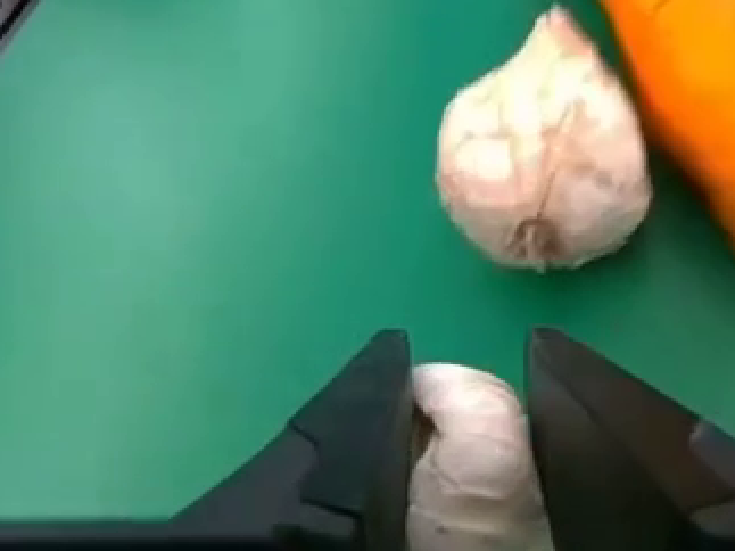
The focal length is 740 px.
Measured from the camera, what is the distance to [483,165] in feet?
0.41

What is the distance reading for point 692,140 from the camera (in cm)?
11.9

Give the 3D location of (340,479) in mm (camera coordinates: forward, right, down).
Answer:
(64, -2, 17)

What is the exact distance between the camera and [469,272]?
159mm

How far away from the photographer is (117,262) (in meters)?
0.20

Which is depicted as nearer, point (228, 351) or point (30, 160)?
point (228, 351)

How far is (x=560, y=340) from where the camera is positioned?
0.10m

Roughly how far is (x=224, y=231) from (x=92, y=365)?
4.6 cm

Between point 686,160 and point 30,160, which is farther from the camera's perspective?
point 30,160

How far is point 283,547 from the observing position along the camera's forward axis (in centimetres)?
3.5

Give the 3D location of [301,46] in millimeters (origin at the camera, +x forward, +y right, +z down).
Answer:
(214, -19, -67)

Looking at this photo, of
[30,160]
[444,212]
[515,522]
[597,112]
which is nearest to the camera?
[515,522]

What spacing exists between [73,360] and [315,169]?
76 mm

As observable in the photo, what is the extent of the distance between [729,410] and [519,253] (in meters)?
0.04

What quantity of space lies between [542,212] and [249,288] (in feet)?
0.26

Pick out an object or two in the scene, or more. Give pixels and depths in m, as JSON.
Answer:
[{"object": "white garlic", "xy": [476, 499], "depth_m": 0.098}, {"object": "orange carrot", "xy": [729, 48], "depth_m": 0.117}]

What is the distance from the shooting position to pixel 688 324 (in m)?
0.14

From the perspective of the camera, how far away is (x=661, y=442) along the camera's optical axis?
0.226ft
